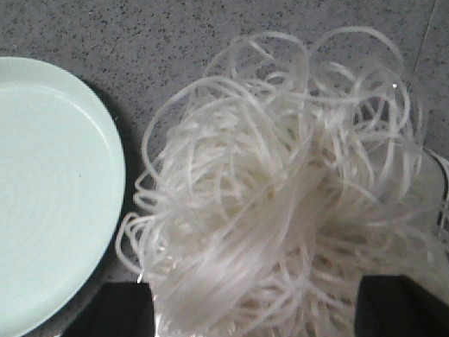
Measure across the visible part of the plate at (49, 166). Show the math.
Actual size ≈ 15.9 cm
Opposite edges: (47, 64), (47, 318)
Size in pixels = 318 - 64 = 254 px
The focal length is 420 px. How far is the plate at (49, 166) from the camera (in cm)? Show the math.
Distance from the camera = focal length × actual size / size in pixels = 420 × 15.9 / 254 = 26.3 cm
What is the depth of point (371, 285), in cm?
10.2
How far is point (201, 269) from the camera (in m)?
0.164
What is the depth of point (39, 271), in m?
0.253
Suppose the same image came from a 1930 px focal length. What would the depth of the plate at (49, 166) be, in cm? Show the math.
Distance from the camera = focal length × actual size / size in pixels = 1930 × 15.9 / 254 = 120.8 cm
